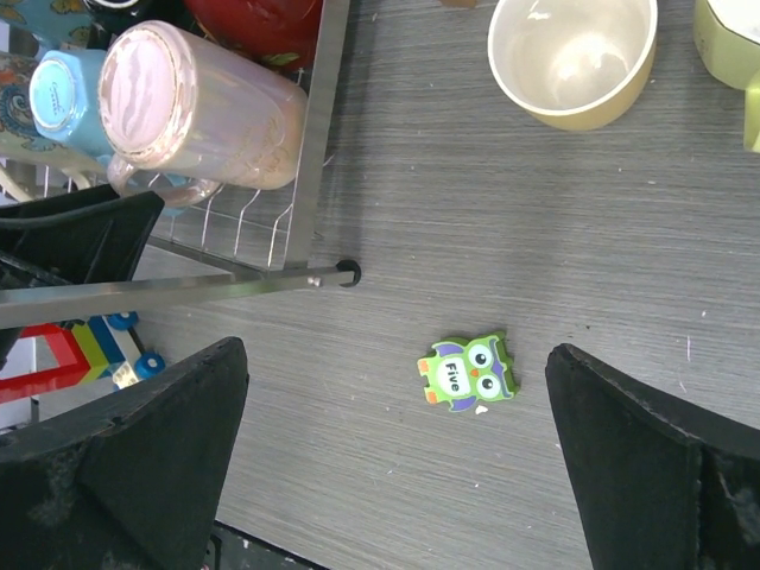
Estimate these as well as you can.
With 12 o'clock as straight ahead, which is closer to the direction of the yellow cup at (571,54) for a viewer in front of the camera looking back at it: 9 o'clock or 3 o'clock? 9 o'clock.
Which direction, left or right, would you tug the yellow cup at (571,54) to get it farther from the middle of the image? Right.
